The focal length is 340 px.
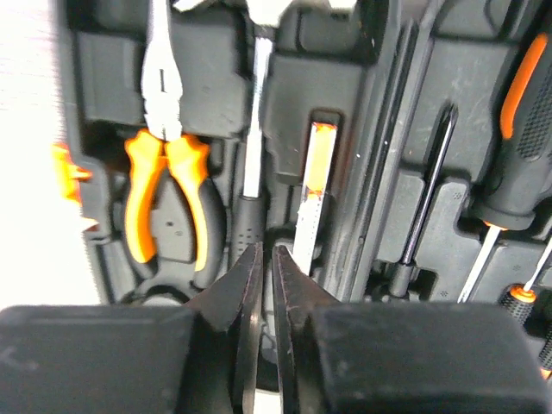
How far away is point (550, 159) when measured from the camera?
0.14 m

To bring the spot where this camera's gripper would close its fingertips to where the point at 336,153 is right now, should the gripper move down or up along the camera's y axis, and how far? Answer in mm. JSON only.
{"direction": "up", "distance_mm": 45}

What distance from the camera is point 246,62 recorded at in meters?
0.15

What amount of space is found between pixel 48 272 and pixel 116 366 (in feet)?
0.91

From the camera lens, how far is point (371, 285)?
19.0 centimetres

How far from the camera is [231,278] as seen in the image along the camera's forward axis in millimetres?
102

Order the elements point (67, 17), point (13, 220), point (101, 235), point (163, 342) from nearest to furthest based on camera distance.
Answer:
1. point (163, 342)
2. point (67, 17)
3. point (101, 235)
4. point (13, 220)

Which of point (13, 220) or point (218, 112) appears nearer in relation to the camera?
point (218, 112)

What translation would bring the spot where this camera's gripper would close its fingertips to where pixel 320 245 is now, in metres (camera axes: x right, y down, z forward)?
(0.028, 0.001, 0.031)

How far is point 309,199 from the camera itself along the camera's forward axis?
0.549 feet

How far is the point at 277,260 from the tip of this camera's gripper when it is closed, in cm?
2.6

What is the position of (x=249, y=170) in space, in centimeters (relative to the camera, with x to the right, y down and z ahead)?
(-1.1, -2.1, 17.4)

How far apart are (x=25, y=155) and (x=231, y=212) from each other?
5.53 inches

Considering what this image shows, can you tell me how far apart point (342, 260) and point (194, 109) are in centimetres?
10.5

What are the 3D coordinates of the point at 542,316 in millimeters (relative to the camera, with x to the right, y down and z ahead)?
(152, 59, 187)

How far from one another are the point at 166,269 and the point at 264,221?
0.08 metres

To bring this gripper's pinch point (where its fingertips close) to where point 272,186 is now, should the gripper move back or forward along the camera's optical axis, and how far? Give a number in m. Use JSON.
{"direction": "forward", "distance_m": 0.038}

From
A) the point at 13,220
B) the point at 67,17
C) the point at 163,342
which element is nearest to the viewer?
the point at 163,342

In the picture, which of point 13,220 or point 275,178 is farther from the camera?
point 13,220

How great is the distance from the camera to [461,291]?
178mm

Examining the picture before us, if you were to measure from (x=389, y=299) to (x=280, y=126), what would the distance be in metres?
0.11

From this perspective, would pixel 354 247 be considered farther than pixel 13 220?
No

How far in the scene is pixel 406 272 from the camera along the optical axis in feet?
0.58

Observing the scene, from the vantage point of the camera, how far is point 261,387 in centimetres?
23.6

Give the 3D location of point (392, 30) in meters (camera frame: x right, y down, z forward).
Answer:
(0.045, -0.068, 0.126)

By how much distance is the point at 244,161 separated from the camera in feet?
0.58

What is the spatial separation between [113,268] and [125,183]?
59mm
